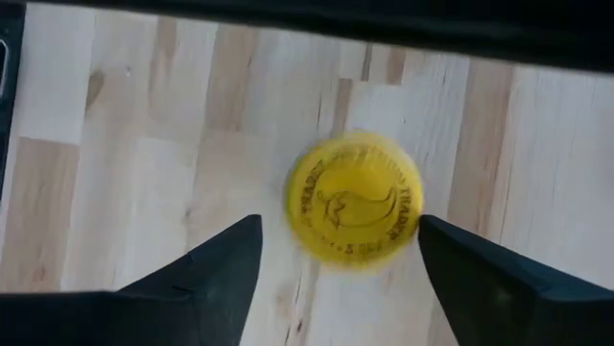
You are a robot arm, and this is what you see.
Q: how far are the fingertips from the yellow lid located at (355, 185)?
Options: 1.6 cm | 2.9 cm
1.6 cm
